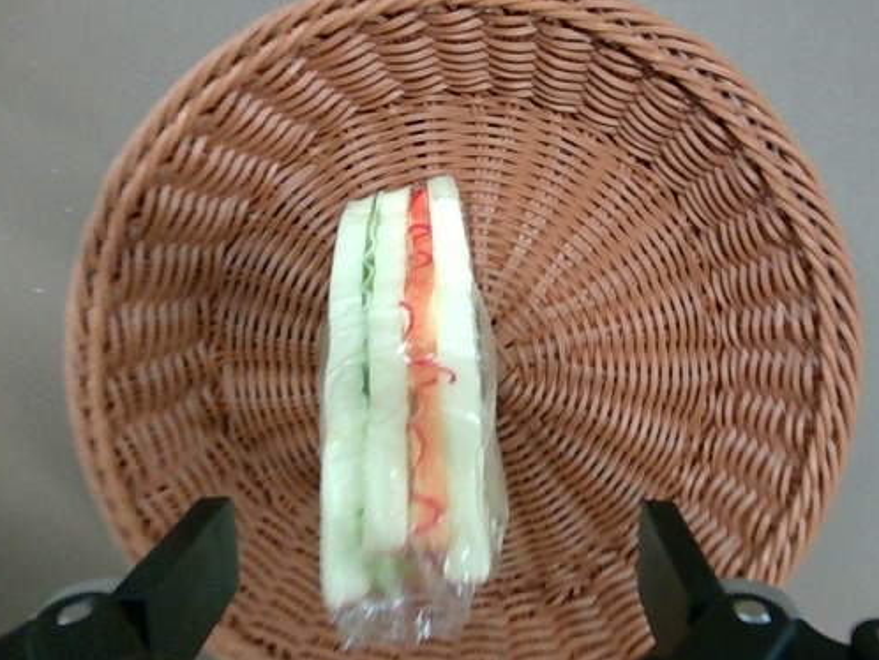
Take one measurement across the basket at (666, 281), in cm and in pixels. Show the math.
True span ≈ 29.1 cm
Opposite edges: (67, 336), (860, 336)
Span in pixels = 860 - 67 = 793 px
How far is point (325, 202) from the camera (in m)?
0.286
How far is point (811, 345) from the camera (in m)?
0.259
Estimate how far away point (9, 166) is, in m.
0.293
